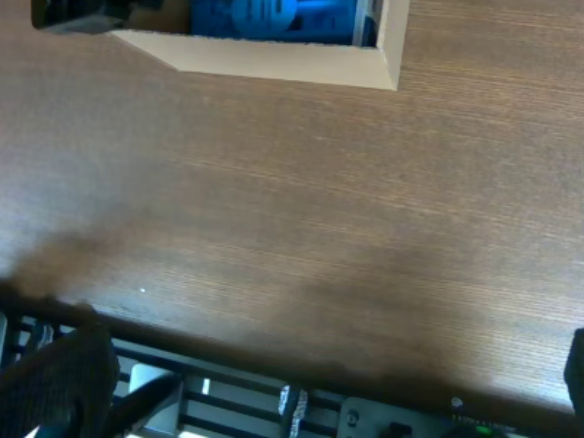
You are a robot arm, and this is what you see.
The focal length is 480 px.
**Question:** sideways offset the box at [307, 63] vs gripper
No need to be exact.
**Answer:** left 1 inch

**Question:** how far do I still have to push forward to be even with the box
No need to be exact.
**Answer:** 10 inches

